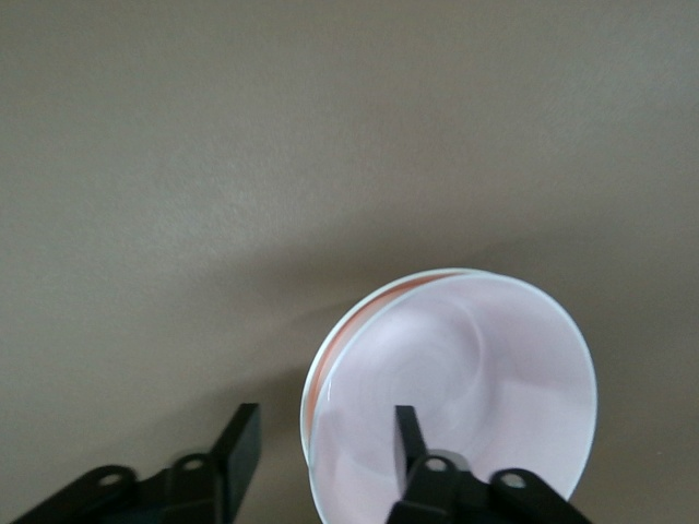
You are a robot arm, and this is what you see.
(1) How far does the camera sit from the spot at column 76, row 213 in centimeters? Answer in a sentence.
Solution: The depth of the spot at column 76, row 213 is 19.3 cm.
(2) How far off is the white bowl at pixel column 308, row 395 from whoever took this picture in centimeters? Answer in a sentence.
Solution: Looking through the camera, the white bowl at pixel column 308, row 395 is about 18.9 cm away.
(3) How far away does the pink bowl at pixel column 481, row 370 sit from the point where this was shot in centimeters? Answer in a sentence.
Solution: Relative to the camera, the pink bowl at pixel column 481, row 370 sits at a depth of 21.3 cm.
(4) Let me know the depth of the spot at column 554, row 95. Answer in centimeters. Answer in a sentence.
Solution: The range from the camera to the spot at column 554, row 95 is 21.1 cm.
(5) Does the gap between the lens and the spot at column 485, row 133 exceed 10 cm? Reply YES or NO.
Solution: YES
